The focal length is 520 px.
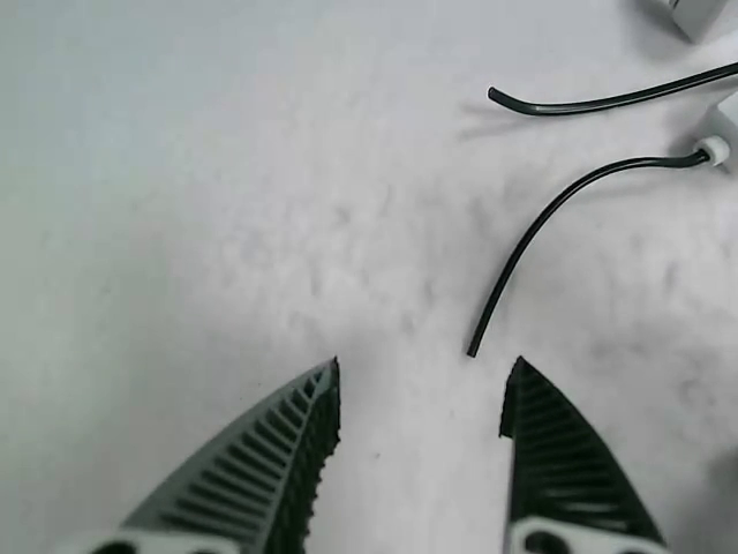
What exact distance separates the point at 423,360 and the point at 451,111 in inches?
3.86

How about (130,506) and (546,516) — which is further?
(130,506)

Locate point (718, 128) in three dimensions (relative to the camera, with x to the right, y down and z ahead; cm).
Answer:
(12.5, -4.9, 18.1)

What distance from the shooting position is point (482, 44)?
0.693ft

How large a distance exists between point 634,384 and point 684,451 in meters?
0.023

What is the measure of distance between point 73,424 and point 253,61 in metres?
0.158

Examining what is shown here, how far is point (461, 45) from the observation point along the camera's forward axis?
212 mm

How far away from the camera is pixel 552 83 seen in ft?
0.665

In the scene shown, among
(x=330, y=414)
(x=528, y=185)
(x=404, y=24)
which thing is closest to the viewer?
(x=330, y=414)

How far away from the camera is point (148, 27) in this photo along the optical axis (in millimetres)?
239

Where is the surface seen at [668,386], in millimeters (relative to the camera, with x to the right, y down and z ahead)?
(96, 36, 163)

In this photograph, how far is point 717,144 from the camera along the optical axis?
0.180 metres

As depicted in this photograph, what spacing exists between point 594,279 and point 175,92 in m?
0.182

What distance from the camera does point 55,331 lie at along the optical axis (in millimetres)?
194

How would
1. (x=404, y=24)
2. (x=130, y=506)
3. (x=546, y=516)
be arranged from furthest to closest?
(x=404, y=24) → (x=130, y=506) → (x=546, y=516)

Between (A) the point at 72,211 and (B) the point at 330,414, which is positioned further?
(A) the point at 72,211

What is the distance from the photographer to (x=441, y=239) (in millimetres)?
188

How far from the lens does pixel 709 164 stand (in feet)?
0.605

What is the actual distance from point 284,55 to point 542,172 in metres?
0.117

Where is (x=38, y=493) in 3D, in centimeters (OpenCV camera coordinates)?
(-10.6, 7.4, 17.5)

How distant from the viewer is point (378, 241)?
191 millimetres

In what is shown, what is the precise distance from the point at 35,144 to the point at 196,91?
0.073 m

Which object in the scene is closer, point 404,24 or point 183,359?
point 183,359
